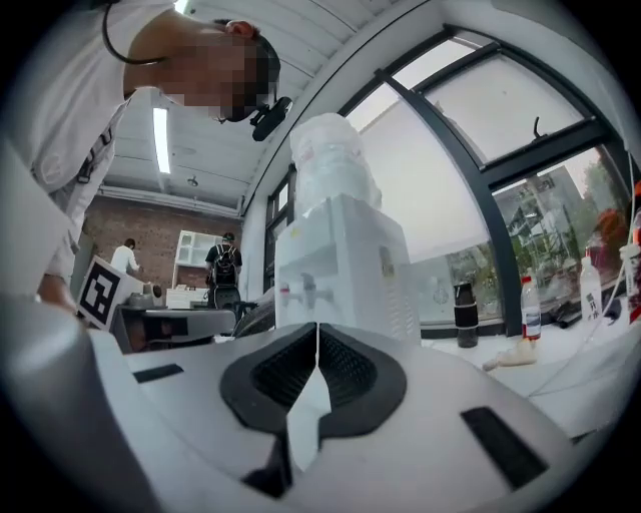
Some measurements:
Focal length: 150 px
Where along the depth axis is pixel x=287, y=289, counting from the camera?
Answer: 362 millimetres
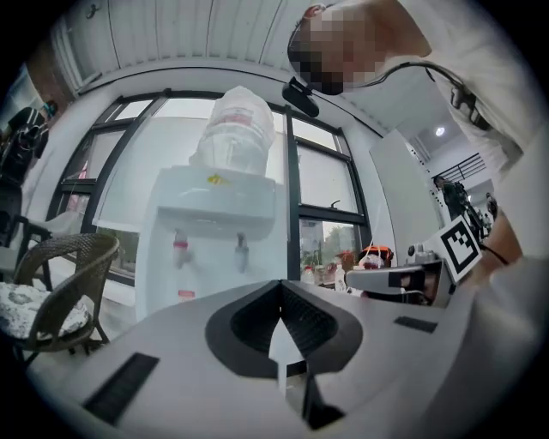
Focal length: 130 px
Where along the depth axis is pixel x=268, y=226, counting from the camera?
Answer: 277 millimetres
